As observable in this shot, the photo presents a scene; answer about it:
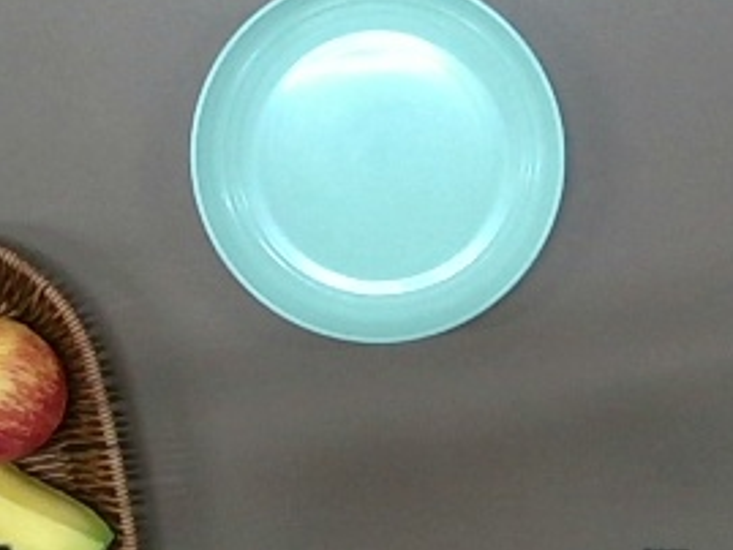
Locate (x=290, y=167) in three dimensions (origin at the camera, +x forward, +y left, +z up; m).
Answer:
(0.576, 0.041, 0.059)

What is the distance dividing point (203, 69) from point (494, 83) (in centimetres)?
16.1

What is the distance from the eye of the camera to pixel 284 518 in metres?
0.615

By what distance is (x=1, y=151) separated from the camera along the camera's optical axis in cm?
59.5

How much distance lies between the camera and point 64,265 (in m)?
0.602

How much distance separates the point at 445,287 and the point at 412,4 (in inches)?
6.02

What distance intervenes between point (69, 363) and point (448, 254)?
213 millimetres

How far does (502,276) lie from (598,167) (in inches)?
3.16

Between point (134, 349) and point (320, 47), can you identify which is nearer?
point (320, 47)

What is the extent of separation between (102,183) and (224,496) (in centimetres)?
19.0

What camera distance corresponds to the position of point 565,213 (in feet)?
1.889

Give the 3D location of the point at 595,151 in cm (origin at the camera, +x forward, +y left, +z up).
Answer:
(56.9, -12.5, 6.8)

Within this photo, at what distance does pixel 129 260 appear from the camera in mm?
599

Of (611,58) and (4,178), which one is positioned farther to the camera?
(4,178)

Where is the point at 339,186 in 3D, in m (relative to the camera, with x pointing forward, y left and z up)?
(0.576, 0.015, 0.049)

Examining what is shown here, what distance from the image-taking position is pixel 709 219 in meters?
0.570

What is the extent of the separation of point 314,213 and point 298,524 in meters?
0.178

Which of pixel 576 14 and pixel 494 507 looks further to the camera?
pixel 494 507

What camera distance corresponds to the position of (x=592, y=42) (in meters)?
0.560

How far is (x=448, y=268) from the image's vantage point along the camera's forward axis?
0.576m

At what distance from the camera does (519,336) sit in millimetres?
588
